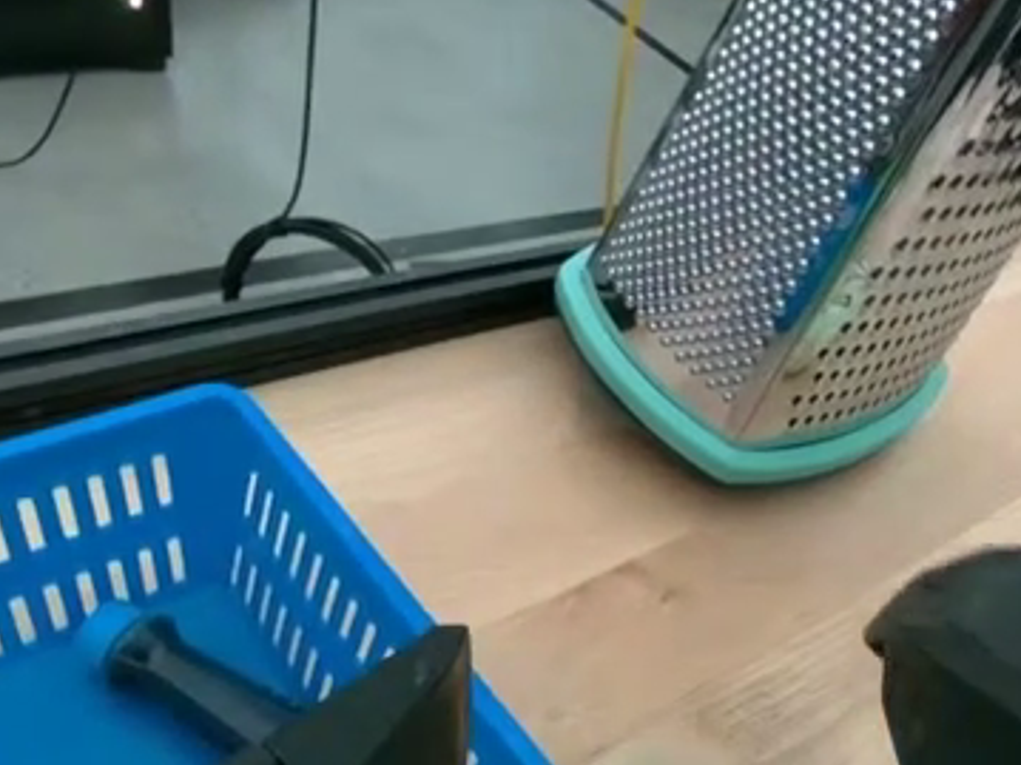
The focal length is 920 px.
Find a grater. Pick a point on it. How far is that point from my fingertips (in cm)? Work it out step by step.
Where the fingertips would meet: pixel (676, 657), depth ~ 11.0 cm
Grater: pixel (897, 98), depth ~ 22.6 cm
Forward = object depth - fingertip depth = 22.6 - 11.0 = 11.6 cm
Right of the fingertips ~ 6.6 cm
Down from the fingertips ~ -11.7 cm
Distance = sqrt(forward**2 + right**2 + down**2) = sqrt(11.6**2 + 6.6**2 + (-11.7)**2) = 17.7 cm
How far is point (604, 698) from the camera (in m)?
0.252
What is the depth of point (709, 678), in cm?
26.5
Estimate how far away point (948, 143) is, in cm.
23.1
